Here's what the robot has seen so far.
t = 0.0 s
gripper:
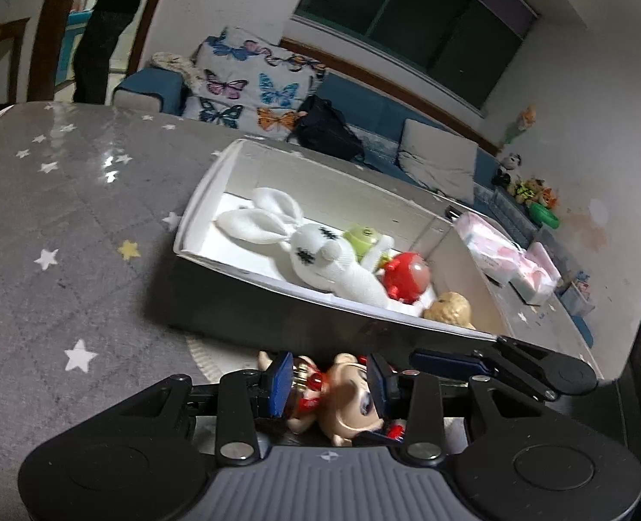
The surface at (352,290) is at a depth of ten inches.
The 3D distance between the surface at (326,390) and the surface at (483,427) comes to five inches.
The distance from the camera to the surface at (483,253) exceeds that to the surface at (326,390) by twelve inches.
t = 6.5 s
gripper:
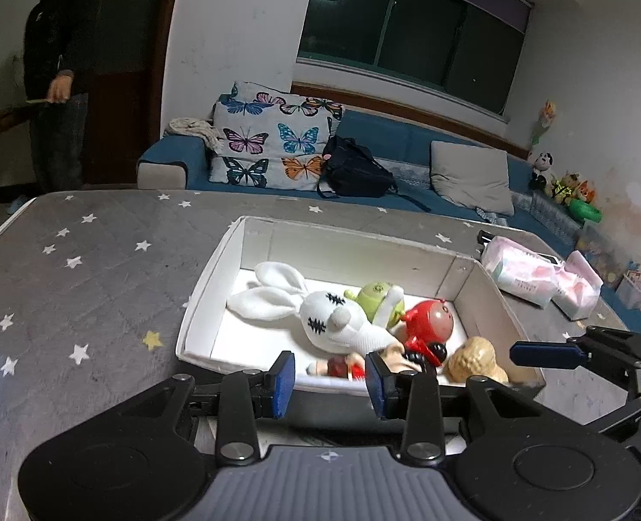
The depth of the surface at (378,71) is eighty-nine inches.
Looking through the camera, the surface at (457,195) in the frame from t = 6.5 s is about seventy-two inches away.
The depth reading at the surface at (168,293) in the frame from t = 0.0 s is nine inches.
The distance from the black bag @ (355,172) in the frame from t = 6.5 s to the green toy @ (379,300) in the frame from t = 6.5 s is forty-nine inches.
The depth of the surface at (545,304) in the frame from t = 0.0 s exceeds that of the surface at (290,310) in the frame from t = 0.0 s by fourteen inches.
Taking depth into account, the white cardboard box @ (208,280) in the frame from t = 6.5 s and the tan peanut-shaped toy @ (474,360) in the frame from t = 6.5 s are nine inches apart.
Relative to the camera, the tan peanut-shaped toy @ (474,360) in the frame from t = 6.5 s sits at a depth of nine inches.
